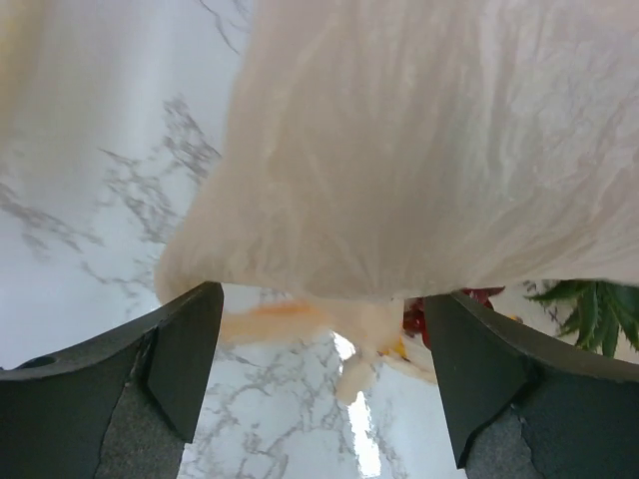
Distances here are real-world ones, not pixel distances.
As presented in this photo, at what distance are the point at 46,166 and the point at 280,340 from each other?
6.51 inches

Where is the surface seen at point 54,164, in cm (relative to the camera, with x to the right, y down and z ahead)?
(-15.2, -4.3, 21.7)

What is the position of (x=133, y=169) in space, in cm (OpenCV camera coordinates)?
(-11.2, -4.2, 22.6)

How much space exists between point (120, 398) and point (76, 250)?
16.8 centimetres

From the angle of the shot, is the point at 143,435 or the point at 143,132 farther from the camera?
the point at 143,132

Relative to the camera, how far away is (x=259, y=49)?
24.0cm

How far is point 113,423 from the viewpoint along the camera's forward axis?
0.08 metres

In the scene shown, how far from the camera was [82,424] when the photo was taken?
6.9cm

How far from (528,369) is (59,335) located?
0.751 ft

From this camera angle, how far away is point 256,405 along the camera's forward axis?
0.23m

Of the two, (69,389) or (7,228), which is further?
(7,228)

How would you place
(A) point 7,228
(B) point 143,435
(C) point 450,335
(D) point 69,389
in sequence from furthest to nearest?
(A) point 7,228, (C) point 450,335, (B) point 143,435, (D) point 69,389

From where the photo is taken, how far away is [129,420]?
0.276 feet

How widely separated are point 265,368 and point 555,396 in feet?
0.62

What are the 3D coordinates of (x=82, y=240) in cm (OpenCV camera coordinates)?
(-13.6, 0.0, 21.6)

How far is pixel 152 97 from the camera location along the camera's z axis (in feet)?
0.76

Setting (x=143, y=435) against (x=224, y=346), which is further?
(x=224, y=346)

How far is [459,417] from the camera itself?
109mm

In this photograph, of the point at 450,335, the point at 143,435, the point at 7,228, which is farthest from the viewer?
the point at 7,228

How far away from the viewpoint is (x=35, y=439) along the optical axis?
5.9cm

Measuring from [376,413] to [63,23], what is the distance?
300mm

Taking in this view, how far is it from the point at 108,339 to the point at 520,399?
90 mm

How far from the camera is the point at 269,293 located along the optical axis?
0.24m
